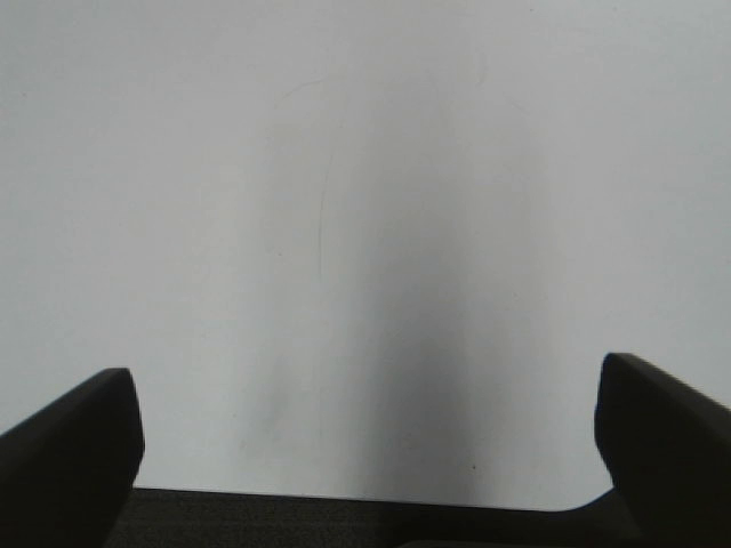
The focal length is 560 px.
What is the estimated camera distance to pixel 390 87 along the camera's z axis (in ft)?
1.158

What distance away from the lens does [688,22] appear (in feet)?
1.230

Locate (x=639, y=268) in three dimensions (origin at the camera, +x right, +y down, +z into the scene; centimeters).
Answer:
(16.2, 1.2, 33.3)

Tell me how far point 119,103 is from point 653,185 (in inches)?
12.87

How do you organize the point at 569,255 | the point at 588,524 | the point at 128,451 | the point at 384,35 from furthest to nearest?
the point at 384,35 → the point at 569,255 → the point at 588,524 → the point at 128,451

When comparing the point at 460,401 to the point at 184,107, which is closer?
the point at 460,401

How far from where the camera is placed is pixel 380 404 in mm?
307

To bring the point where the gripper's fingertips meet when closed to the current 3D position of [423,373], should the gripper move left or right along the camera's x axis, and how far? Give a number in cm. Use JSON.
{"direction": "right", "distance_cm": 3.3}

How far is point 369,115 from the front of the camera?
348 mm

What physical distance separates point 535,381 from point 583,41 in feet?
0.720

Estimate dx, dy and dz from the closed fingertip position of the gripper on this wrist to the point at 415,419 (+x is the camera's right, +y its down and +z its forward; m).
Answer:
(0.028, 0.060, 0.185)

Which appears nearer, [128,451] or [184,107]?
[128,451]

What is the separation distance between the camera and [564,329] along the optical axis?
12.68 inches

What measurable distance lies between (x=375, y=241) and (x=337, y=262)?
0.99 inches

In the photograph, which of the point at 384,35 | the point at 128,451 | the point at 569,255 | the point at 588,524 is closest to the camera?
the point at 128,451

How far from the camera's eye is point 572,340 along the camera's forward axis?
321mm

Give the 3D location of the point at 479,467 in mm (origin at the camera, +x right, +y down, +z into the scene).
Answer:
(62, 116, 301)

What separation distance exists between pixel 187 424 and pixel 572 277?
22.9 cm

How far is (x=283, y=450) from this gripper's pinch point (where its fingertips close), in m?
0.197

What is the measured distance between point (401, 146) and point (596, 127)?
0.123 meters

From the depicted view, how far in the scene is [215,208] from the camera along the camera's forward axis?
0.329 meters

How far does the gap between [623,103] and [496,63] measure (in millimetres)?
83

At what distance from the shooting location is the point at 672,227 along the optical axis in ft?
1.117

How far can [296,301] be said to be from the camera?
31.8cm

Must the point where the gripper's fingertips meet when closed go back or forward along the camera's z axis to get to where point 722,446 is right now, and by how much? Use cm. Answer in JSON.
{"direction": "back", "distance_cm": 3.8}

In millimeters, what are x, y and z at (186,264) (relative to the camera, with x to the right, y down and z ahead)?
(-100, 9, 320)
